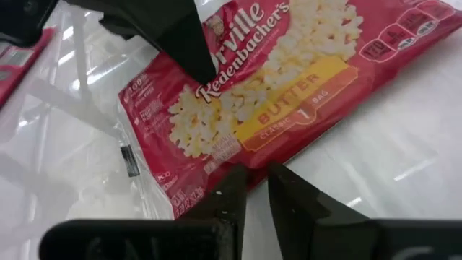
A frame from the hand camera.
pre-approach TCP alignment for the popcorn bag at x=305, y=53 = Right: 2.5 cm, then up: 5.1 cm.
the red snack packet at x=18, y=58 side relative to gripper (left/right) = Left.
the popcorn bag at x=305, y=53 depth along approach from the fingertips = 2.2 cm.
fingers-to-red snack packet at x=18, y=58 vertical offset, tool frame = Up: 3.9 cm.
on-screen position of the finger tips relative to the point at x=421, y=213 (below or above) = Above.
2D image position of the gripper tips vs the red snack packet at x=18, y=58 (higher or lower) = Lower.
